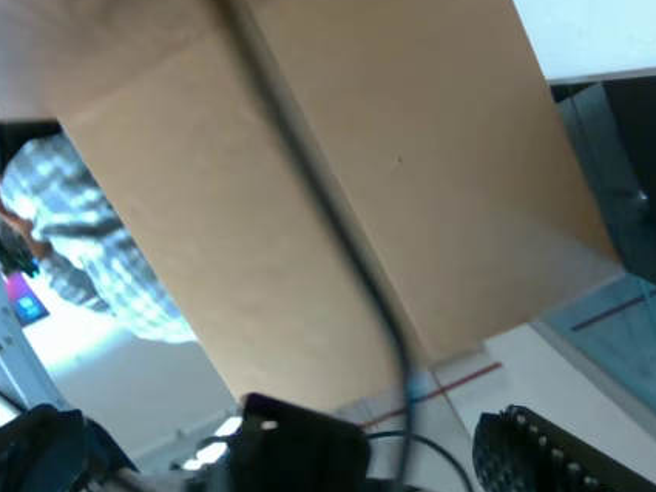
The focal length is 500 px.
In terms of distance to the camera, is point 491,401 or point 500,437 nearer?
point 500,437

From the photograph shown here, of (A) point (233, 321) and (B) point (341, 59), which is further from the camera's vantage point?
(A) point (233, 321)

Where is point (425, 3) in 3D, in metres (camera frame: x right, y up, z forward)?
(0.168, 0.425, 0.902)

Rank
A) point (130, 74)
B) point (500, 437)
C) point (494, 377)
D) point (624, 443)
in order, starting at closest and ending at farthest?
point (500, 437), point (130, 74), point (624, 443), point (494, 377)

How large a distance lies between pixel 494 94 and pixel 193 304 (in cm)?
70.0

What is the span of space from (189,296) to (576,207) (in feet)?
2.536

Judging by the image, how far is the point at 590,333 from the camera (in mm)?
1879

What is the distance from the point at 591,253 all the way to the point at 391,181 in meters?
0.417

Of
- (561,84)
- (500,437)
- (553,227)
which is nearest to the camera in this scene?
(500,437)

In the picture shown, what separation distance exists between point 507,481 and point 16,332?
18.46 inches

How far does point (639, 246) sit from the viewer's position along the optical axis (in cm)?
102.6

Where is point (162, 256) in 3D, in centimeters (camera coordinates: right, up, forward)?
(-33.3, -2.2, 98.2)

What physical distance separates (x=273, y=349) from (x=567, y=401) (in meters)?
1.348

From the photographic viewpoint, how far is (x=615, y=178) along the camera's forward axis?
0.984m

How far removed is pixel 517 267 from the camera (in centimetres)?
101.0

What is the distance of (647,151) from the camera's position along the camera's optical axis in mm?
884

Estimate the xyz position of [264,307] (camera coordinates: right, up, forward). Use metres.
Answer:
(-0.131, -0.125, 1.013)

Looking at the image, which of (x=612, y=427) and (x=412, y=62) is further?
(x=612, y=427)

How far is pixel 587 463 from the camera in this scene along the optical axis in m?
0.073

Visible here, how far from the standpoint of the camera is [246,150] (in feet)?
3.084

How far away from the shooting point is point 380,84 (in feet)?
3.037

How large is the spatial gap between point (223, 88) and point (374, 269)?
447mm

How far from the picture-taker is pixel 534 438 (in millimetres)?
84
